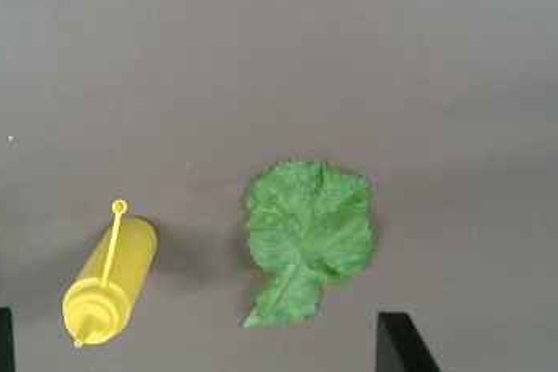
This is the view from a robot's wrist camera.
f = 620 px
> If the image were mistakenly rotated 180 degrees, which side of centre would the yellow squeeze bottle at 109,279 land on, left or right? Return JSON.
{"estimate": "right"}
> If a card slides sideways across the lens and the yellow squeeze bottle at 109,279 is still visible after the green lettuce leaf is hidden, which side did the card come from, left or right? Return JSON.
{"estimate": "right"}
